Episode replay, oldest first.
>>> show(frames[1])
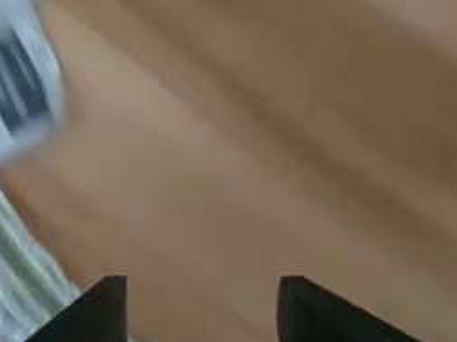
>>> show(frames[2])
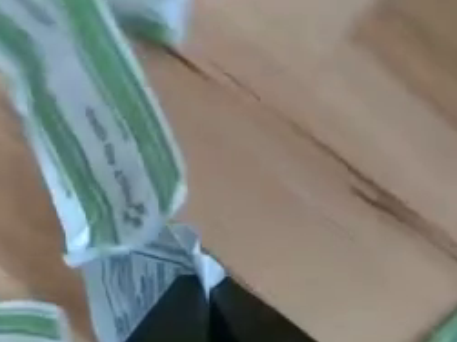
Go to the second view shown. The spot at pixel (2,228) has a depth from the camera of 0.143 metres.
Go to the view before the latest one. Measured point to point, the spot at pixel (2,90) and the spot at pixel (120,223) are 0.065 metres apart.
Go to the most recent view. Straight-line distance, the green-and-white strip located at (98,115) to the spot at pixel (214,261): 0.041 metres.
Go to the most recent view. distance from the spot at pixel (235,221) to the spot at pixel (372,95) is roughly 0.039 metres
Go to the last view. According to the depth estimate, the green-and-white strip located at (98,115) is 0.126 metres from the camera.
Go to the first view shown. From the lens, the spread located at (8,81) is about 0.210 metres away.
